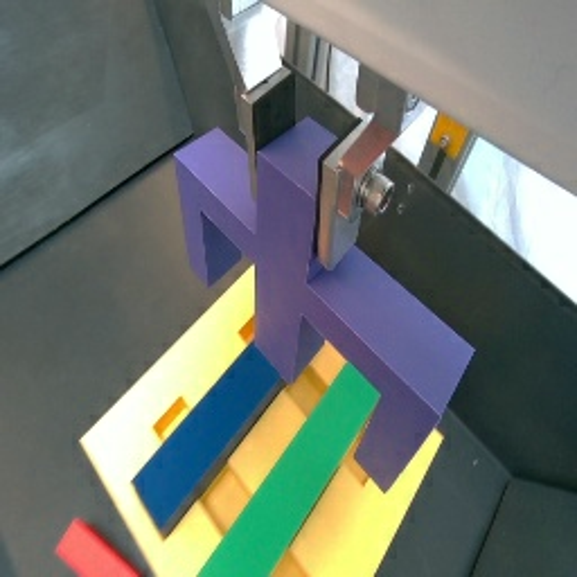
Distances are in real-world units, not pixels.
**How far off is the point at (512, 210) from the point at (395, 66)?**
36.5 cm.

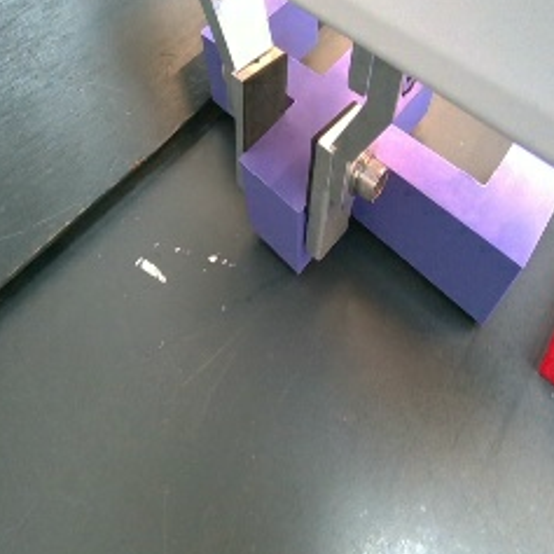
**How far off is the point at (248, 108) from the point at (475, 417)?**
11.8 cm.

